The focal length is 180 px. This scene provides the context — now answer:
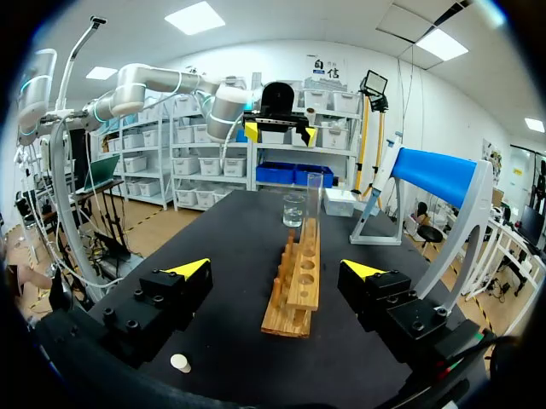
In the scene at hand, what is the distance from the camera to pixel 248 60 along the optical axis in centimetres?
205.3

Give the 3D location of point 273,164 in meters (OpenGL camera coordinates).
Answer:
(-0.041, 0.455, -2.326)

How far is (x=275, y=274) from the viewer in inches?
13.16

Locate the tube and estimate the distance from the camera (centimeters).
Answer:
[314, 199], 23.4 centimeters

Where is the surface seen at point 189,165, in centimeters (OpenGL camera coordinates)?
(-113.9, 44.6, -214.6)

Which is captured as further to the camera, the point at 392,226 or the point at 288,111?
the point at 392,226

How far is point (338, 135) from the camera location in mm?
1742

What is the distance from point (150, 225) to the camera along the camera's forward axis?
1.89 meters

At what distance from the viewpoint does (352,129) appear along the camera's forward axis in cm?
202.1

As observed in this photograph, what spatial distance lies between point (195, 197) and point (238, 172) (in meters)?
0.71

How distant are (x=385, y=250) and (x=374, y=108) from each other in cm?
205.2

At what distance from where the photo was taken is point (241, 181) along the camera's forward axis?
2105mm

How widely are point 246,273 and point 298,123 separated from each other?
0.32 meters

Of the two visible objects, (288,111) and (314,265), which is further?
(288,111)

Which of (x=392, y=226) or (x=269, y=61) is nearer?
(x=392, y=226)

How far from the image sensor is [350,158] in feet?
7.32

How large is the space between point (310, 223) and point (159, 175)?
9.108 feet

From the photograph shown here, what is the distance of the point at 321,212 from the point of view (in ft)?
2.13

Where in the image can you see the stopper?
(179, 362)
